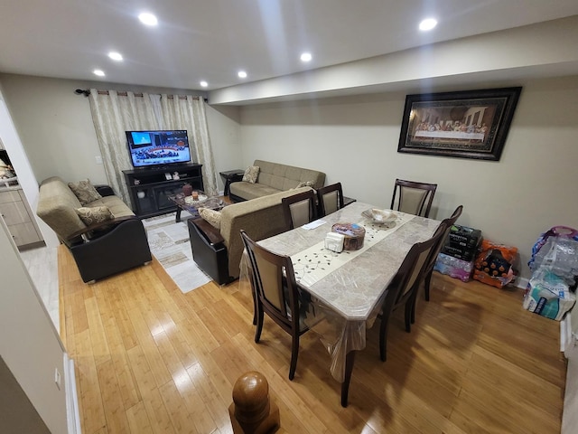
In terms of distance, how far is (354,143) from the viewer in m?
3.62

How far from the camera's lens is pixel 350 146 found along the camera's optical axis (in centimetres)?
369

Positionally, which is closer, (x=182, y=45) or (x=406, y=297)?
(x=406, y=297)

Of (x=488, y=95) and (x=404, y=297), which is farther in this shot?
(x=488, y=95)

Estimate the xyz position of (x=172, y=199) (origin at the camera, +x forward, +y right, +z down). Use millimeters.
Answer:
(3891, -1982, -298)

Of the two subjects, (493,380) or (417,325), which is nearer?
(493,380)

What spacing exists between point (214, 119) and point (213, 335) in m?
4.83

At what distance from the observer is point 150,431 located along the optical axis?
1319 mm

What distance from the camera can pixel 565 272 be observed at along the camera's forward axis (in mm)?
2086

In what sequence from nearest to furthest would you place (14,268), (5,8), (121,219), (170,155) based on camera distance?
(14,268)
(5,8)
(121,219)
(170,155)

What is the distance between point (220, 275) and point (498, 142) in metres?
3.22

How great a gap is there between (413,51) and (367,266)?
6.95 ft

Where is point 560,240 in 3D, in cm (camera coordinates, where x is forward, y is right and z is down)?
(207, 245, 21)

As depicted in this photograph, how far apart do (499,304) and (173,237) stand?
4.13 m

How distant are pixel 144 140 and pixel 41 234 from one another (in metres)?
2.10

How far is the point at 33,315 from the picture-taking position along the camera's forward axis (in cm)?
119

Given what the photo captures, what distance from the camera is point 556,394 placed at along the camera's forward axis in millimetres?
1499

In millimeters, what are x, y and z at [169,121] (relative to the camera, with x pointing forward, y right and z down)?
(4648, -2422, -1929)

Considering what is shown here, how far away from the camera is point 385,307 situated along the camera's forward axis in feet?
4.97

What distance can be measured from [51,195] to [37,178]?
180cm

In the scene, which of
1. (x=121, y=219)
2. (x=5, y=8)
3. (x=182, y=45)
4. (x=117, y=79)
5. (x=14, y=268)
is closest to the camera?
(x=14, y=268)

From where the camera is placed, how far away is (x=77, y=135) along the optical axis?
3820 millimetres

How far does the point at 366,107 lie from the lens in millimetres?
3357
